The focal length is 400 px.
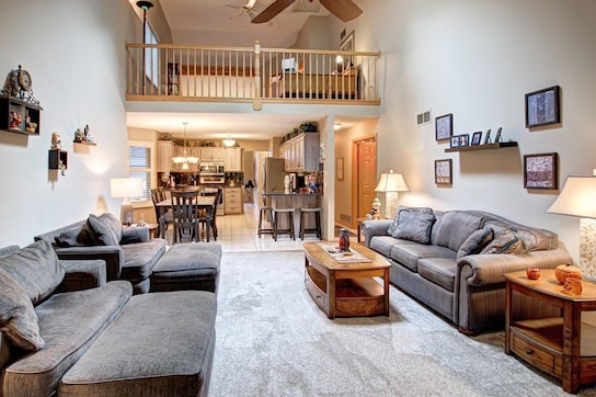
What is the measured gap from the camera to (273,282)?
4689 millimetres

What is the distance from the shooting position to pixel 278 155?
10.6 metres

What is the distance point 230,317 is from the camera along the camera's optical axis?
11.6 feet

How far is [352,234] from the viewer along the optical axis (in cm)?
827

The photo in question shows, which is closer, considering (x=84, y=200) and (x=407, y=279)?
(x=407, y=279)

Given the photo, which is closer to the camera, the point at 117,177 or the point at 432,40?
the point at 432,40

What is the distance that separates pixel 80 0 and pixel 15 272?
3451mm

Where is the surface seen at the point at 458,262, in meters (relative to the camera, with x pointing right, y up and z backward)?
(1.29, -0.52, -3.20)

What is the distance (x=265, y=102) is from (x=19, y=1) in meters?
4.07

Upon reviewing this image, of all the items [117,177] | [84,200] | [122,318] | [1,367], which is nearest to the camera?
[1,367]

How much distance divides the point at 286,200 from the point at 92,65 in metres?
3.94

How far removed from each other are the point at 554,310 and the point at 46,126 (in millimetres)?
4746

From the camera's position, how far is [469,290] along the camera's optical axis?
10.1ft

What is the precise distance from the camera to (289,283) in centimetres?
463

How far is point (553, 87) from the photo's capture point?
3386mm

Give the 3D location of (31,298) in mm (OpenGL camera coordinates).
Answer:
(-1581, -596, -2407)

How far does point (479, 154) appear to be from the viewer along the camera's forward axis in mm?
4419

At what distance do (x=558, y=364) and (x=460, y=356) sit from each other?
1.96ft

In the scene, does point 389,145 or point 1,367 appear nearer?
point 1,367

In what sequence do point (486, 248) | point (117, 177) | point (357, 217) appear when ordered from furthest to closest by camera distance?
1. point (357, 217)
2. point (117, 177)
3. point (486, 248)

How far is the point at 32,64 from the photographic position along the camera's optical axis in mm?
3525

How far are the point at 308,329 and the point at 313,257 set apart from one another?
85 cm

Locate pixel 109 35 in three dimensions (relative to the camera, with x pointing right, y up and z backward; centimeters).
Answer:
(-260, 224, -566)
